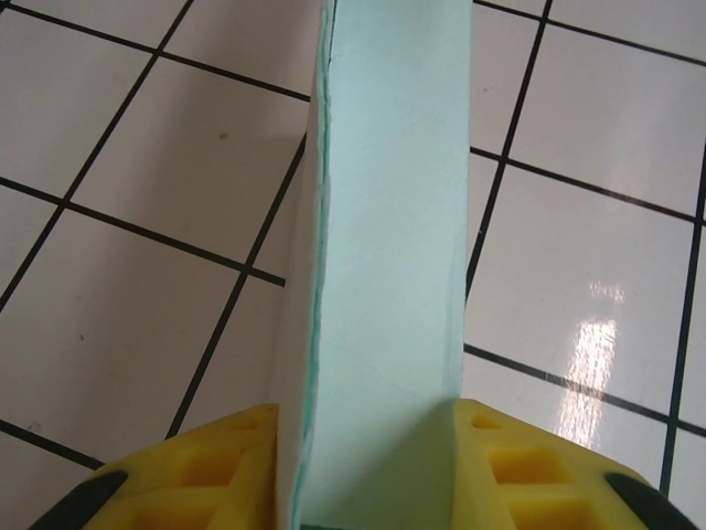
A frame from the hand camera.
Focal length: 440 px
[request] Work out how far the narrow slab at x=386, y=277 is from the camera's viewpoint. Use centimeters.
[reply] Around 8.7 cm
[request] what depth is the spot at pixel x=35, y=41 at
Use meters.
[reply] Around 0.246 m
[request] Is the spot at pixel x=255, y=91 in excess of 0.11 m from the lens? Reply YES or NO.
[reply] YES
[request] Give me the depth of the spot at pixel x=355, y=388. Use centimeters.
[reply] Around 8.1 cm
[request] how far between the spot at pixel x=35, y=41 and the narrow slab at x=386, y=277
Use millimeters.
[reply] Around 278 mm
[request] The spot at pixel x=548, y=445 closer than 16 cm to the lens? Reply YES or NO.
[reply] YES
